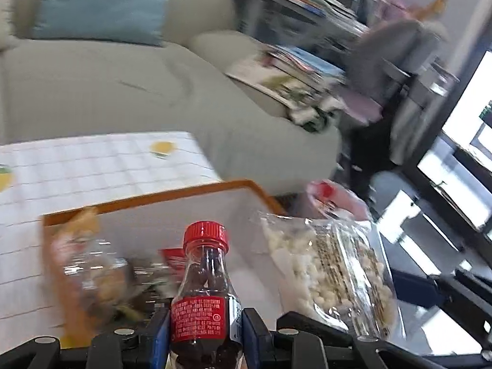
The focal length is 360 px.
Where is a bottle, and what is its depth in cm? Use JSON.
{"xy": [206, 348], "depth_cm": 12.4}
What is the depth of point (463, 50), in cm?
149.9
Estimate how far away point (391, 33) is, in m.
1.010
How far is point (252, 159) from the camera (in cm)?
95.8
